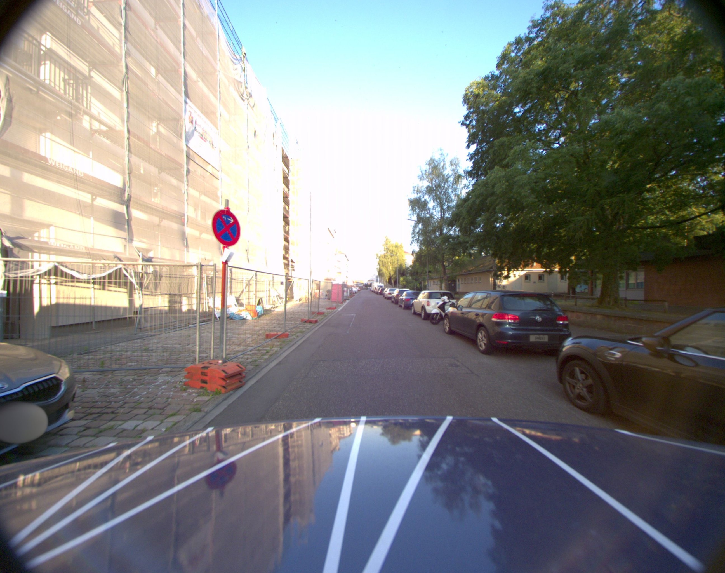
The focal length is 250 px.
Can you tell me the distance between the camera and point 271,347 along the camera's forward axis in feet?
22.3

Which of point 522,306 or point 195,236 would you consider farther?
point 195,236

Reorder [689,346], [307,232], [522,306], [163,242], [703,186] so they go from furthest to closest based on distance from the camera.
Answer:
[307,232] → [703,186] → [163,242] → [522,306] → [689,346]

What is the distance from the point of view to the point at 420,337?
27.6 ft

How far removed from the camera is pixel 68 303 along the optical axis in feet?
25.0

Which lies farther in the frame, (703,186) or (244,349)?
(703,186)

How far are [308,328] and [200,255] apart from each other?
25.5 ft

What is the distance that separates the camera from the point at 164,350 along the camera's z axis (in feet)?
22.2

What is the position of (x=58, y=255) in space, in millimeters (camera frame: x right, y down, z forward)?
(-7046, -776, 5863)

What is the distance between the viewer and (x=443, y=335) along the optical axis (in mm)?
8842

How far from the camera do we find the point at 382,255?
74357mm

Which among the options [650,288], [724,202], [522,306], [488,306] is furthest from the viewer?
[650,288]

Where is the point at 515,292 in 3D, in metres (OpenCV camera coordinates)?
(17.61, 0.40, 29.70)

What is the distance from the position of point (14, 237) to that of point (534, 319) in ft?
44.1

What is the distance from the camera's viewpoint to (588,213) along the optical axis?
879cm

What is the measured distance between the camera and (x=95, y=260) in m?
6.84

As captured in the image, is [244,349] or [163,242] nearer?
[244,349]

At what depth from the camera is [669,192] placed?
44.8ft

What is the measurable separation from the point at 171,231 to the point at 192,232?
4.66 ft

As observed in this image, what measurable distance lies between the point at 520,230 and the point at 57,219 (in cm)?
1612

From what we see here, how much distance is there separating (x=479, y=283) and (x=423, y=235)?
42.0ft

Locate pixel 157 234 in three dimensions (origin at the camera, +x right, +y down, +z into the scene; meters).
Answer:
(-8.69, -2.32, 10.71)

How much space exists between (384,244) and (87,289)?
69980mm
